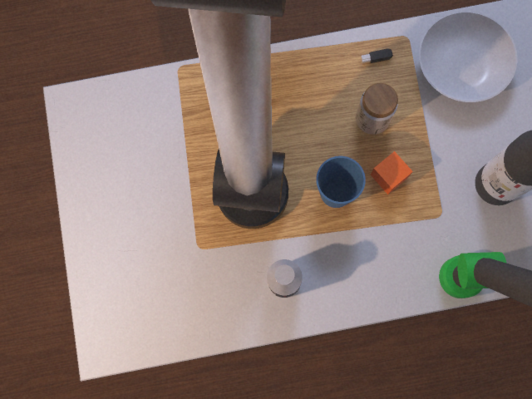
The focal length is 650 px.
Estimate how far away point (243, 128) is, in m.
0.747
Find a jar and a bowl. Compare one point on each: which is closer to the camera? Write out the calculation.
Jar: pixel (376, 108), depth ≈ 105.2 cm
Bowl: pixel (468, 56), depth ≈ 116.8 cm
Depths: 105.2 < 116.8
Closer to the camera: jar
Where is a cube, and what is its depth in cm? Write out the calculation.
Position in the image: (391, 172)
Opposite edges: (378, 183), (403, 162)
Span in pixels = √((403 − 378)² + (183 − 162)²) = 33 px
Actual span ≈ 5.6 cm
Distance = focal length × actual span / span in pixels = 650 × 5.6 / 33 = 110.3 cm
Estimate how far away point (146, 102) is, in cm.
117.0
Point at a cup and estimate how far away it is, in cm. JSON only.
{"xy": [340, 181], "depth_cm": 112.6}
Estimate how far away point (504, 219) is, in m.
1.111
